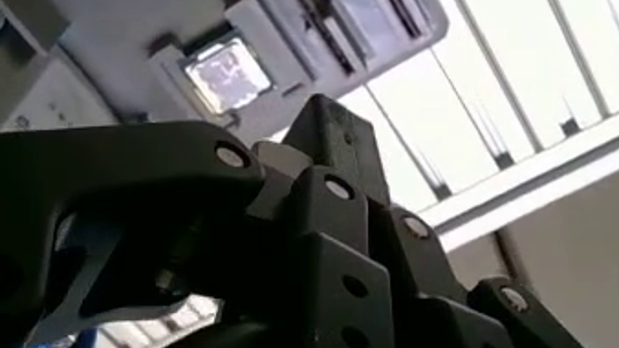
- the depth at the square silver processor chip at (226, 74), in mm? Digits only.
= 362
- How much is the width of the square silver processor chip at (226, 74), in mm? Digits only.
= 35
